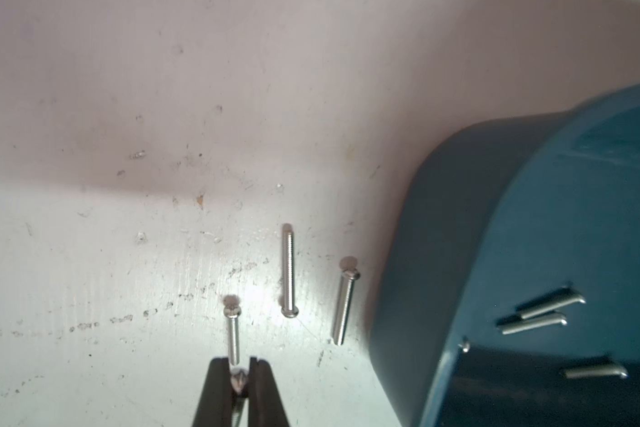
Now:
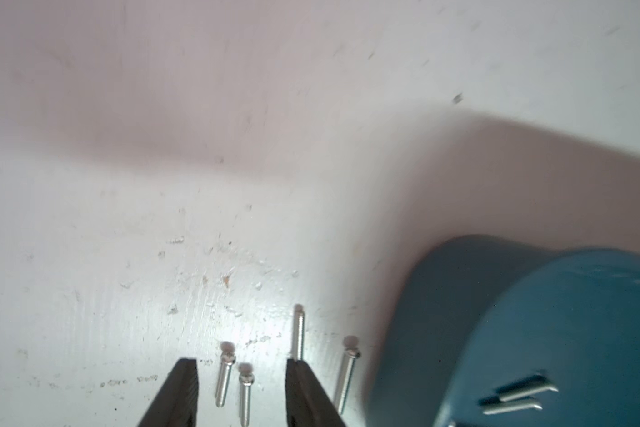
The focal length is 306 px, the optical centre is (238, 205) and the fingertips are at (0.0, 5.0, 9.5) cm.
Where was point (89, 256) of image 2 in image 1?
[37, 182]
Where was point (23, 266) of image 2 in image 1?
out of view
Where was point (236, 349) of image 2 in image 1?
[218, 280]
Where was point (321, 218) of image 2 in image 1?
[306, 119]
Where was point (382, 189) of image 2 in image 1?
[378, 77]
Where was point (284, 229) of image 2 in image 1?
[263, 135]
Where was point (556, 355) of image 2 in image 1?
[584, 264]
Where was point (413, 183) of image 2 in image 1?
[415, 66]
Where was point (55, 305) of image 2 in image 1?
[5, 242]
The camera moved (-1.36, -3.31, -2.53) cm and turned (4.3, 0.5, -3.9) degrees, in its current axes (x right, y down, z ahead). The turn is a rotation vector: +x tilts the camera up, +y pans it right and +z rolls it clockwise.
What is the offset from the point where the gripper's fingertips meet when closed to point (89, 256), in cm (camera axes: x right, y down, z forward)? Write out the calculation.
Same point in image 1: (37, 182)
Lens distortion: small
Without the rotation = (37, 182) rotated by (-4.3, -0.5, 3.9) degrees = (35, 191)
Disparity in y = 191 − 256 = -65 px
Pixels from centre = 191 − 205 = -14 px
Depth = (focal length × move down − pixels from centre × move ahead) ÷ disparity = (306 × (-3.31) − (-14) × (-2.53)) ÷ (-65) = (-1012.86 − 35.42) ÷ (-65) = -1048.28 ÷ (-65) = 16.1 cm
Right of the camera ≈ -7.9 cm
Down from the camera ≈ 2.5 cm
From the fingertips = (right, down, depth) − fingertips = (-7.9, 2.5, 16.1) − (0.0, 5.0, 9.5) = (-7.9, -2.5, 6.6) cm
Would the fingertips close on that exact spot? no
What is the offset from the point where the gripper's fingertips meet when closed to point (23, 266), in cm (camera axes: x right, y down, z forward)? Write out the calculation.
Same point in image 1: out of view, so can't triangulate
Depth ≈ 17.0 cm
Right of the camera ≈ -12.0 cm
Down from the camera ≈ 3.2 cm
From the fingertips = (right, down, depth) − fingertips = (-12.0, 3.2, 17.0) − (0.0, 5.0, 9.5) = (-12.0, -1.8, 7.5) cm
Would the fingertips close on that exact spot? no
